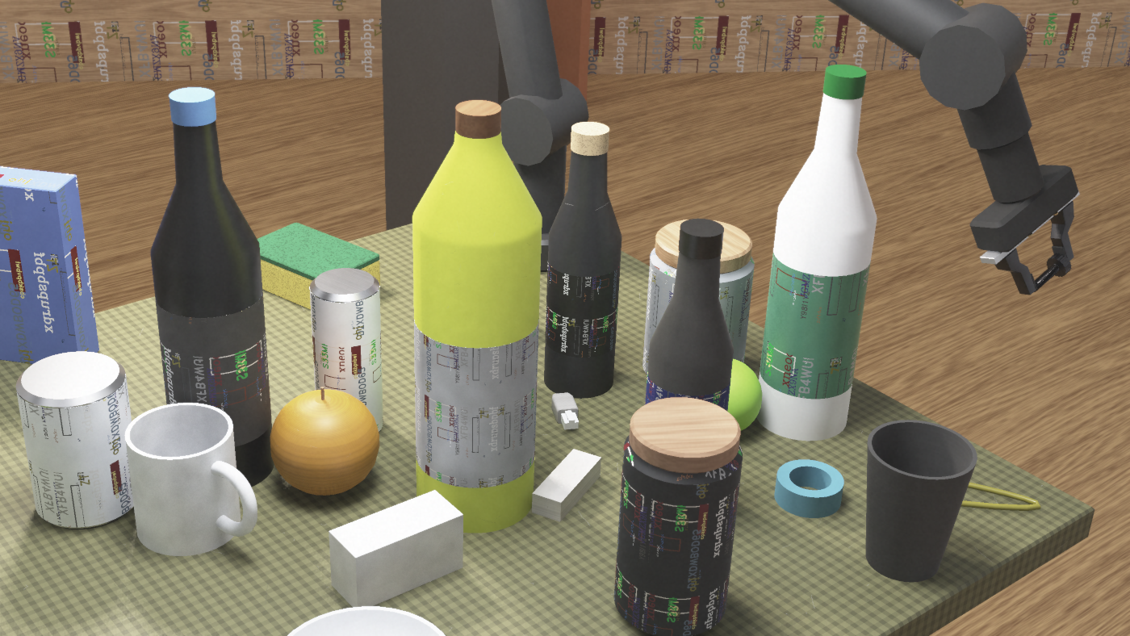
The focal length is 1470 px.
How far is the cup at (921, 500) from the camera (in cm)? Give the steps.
Physical size ≈ 11.2 cm
Opposite edges: (920, 580), (922, 422)
Apparent size = √((922 - 920)² + (580 - 422)²) = 158 px
Distance from the camera = focal length × physical size / apparent size = 1470 × 11.2 / 158 = 104.2 cm
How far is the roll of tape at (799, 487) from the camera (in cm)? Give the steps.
Physical size ≈ 4.9 cm
Opposite edges: (776, 484), (841, 493)
Apparent size = √((841 - 776)² + (493 - 484)²) = 66 px
Distance from the camera = focal length × physical size / apparent size = 1470 × 4.9 / 66 = 109.1 cm
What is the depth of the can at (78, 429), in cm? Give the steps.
Physical size ≈ 12.7 cm
Opposite edges: (66, 352), (94, 527)
Apparent size = √((94 - 66)² + (527 - 352)²) = 177 px
Distance from the camera = focal length × physical size / apparent size = 1470 × 12.7 / 177 = 105.5 cm
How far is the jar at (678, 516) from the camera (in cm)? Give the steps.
Physical size ≈ 7.5 cm
Opposite edges: (619, 513), (735, 520)
Apparent size = √((735 - 619)² + (520 - 513)²) = 116 px
Distance from the camera = focal length × physical size / apparent size = 1470 × 7.5 / 116 = 95.0 cm
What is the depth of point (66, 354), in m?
1.062
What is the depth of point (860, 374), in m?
2.963
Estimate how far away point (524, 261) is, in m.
0.986
